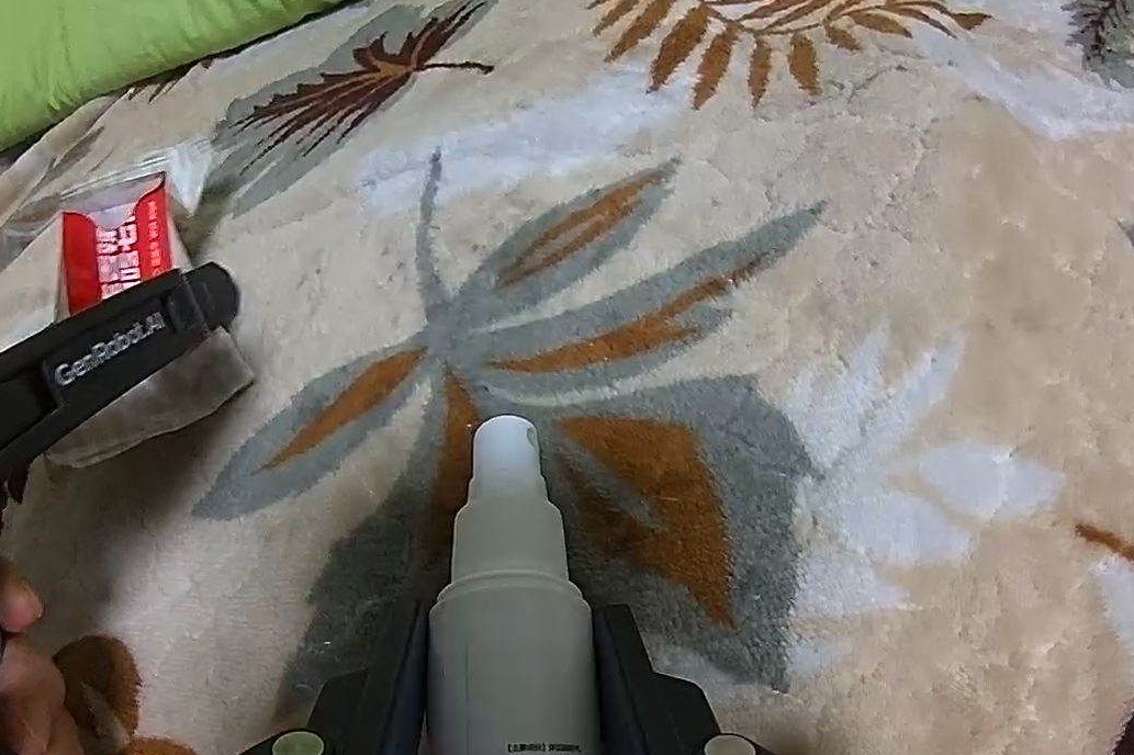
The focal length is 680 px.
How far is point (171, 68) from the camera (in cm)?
34.2
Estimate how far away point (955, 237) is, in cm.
12.4
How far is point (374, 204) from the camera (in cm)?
20.3
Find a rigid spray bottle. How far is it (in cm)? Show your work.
Position in the image: (514, 677)
Edge pixels: (428, 677), (596, 672)
Size in pixels = sqrt((596 - 428)^2 + (677 - 672)^2) = 168 px
Physical size ≈ 2.7 cm
Distance from the camera = focal length * physical size / size in pixels = 680 * 2.7 / 168 = 10.9 cm
